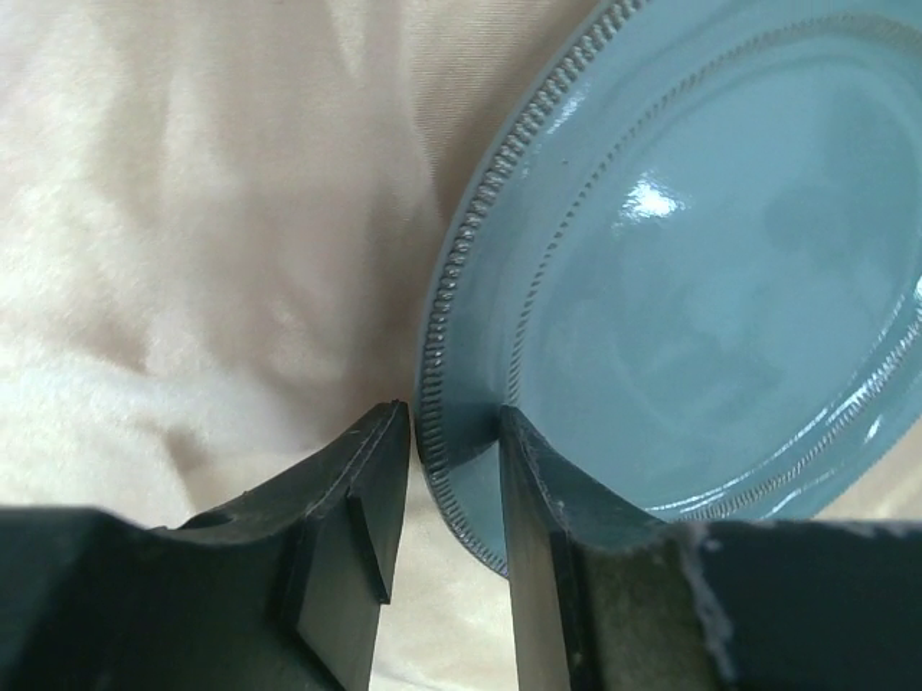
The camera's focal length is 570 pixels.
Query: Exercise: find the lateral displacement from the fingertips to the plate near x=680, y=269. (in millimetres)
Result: 64 to the right
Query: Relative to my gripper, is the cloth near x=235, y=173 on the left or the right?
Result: left
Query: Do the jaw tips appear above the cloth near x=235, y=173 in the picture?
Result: no
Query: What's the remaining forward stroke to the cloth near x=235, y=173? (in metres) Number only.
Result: 0.02
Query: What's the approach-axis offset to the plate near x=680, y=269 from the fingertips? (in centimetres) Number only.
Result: 4
